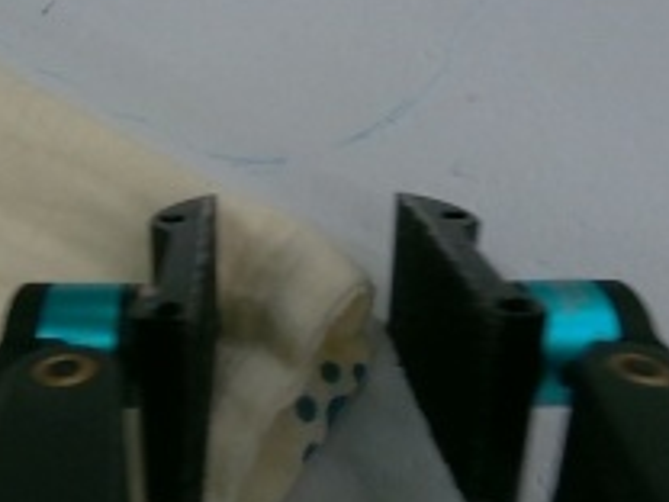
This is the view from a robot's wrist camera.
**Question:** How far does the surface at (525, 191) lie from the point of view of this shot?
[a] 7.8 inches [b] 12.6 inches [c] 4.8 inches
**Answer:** c

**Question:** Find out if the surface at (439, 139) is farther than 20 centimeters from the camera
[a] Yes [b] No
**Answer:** b

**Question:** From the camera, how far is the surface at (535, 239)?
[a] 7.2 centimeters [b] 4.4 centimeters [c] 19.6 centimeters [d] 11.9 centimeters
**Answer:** d

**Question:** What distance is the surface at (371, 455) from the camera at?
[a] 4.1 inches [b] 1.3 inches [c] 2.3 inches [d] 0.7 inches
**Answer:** a

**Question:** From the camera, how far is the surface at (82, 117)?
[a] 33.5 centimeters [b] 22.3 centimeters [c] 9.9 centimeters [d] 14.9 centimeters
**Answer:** c

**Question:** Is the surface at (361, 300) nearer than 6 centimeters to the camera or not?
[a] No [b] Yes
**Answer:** a

